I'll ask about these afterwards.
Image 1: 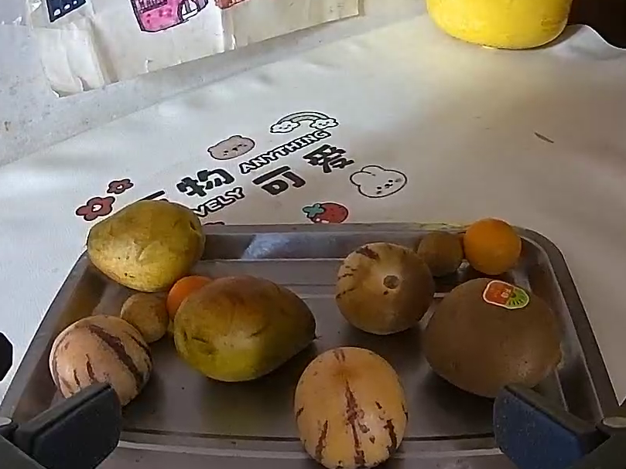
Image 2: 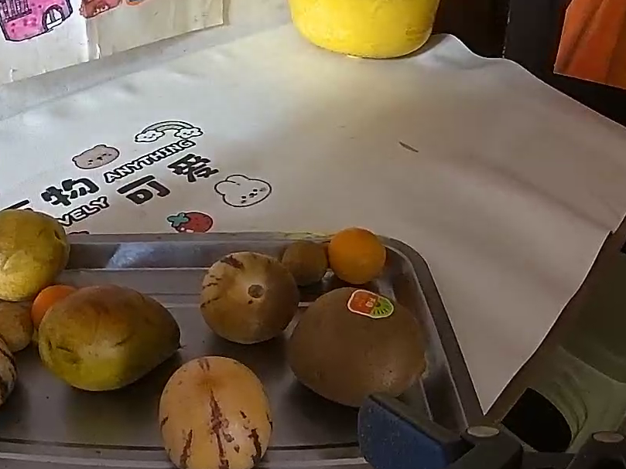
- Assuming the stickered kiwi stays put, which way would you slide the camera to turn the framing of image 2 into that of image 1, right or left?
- left
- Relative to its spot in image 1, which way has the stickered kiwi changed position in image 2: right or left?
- left
